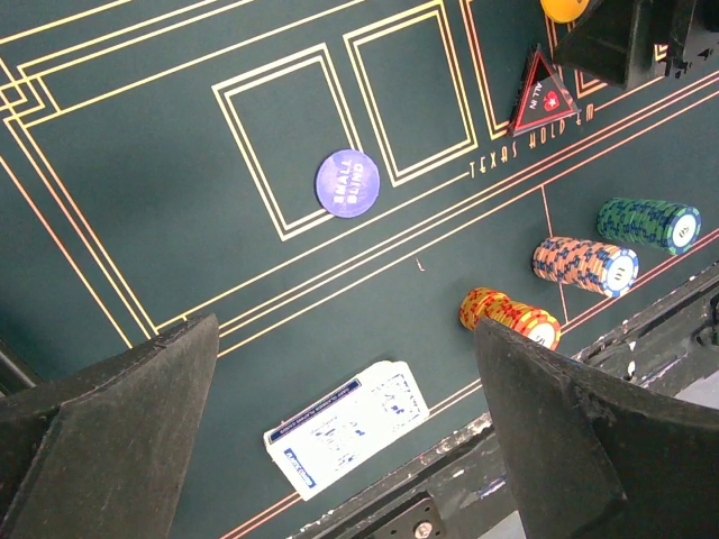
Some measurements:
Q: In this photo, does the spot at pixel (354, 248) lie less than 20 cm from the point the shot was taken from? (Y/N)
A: N
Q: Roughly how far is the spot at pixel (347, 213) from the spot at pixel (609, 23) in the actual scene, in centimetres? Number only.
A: 21.5
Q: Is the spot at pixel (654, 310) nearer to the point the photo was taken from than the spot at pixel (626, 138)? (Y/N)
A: N
